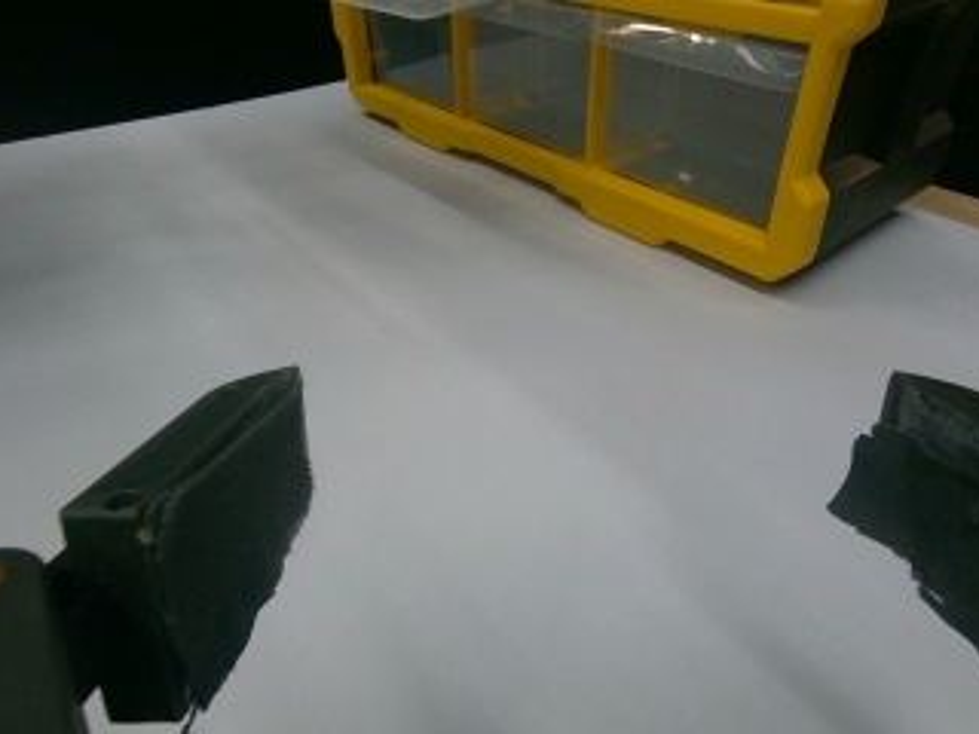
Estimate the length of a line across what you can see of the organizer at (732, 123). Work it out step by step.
Real span ≈ 32.0 cm
Edges: (423, 140), (946, 140)
Span in pixels = 946 − 423 = 523 px
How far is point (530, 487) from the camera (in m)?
0.222
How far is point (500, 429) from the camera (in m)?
0.244
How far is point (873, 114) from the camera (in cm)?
29.6
